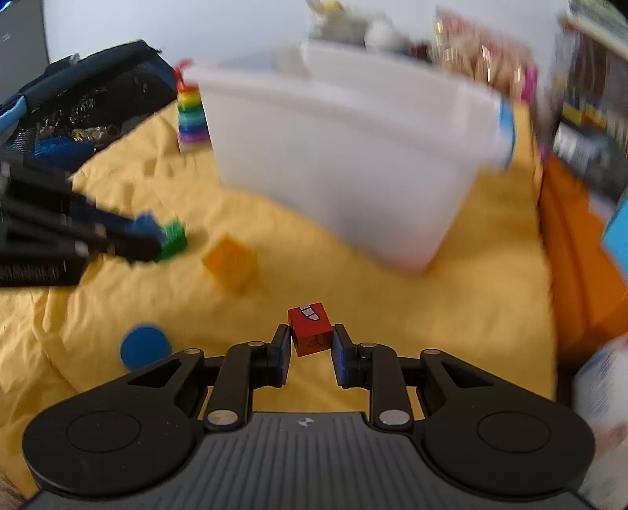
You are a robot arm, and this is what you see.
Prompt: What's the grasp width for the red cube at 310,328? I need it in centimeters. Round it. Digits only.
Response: 2

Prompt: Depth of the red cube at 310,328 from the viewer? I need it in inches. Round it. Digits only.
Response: 5

